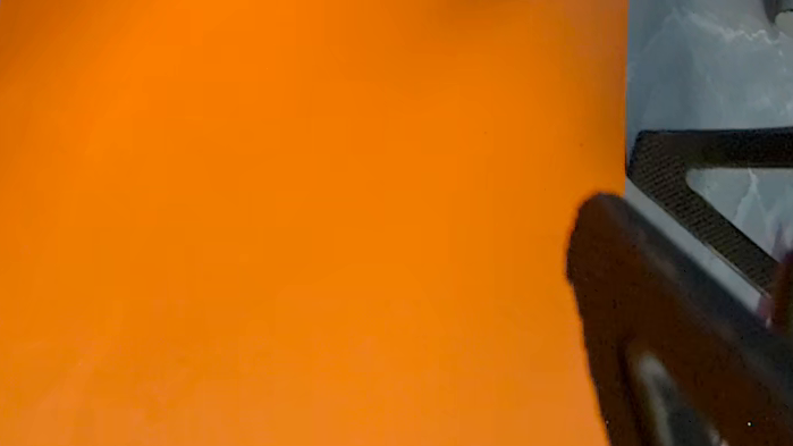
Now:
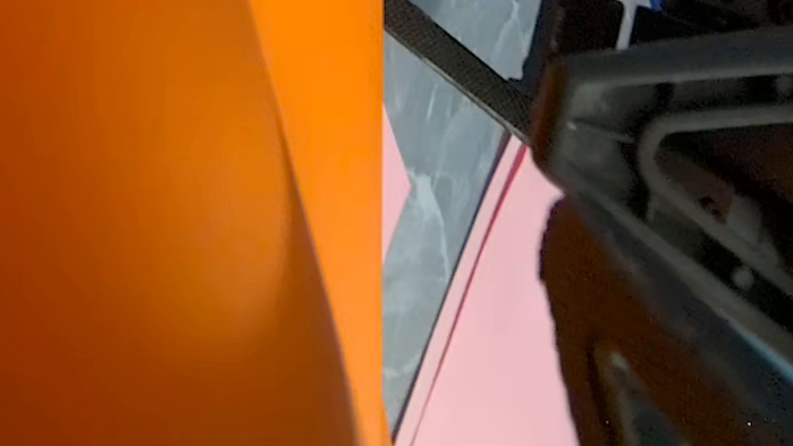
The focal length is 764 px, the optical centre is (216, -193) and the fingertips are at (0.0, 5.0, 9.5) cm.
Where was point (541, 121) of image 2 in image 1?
[778, 299]
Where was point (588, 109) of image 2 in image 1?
out of view
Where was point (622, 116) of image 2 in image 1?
out of view
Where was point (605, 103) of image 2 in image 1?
out of view
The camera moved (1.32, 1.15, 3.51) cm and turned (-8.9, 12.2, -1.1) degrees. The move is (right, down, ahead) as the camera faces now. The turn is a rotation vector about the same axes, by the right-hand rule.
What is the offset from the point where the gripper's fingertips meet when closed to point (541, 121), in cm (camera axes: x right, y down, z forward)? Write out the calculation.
In image 1: (778, 299)
Lens distortion: small, but non-square pixels can throw off triangulation
Depth ~ 11.1 cm
Right of the camera ~ 4.7 cm
Down from the camera ~ 4.3 cm
Offset = (right, down, depth) - fingertips = (4.7, 4.3, 11.1) - (0.0, 5.0, 9.5) = (4.7, -0.7, 1.6) cm
Between the fingers? no
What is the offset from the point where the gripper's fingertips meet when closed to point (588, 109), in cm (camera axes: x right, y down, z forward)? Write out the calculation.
In image 1: out of view, so can't triangulate
Depth ~ 10.8 cm
Right of the camera ~ 5.3 cm
Down from the camera ~ 4.0 cm
Offset = (right, down, depth) - fingertips = (5.3, 4.0, 10.8) - (0.0, 5.0, 9.5) = (5.3, -1.0, 1.3) cm
Between the fingers? no
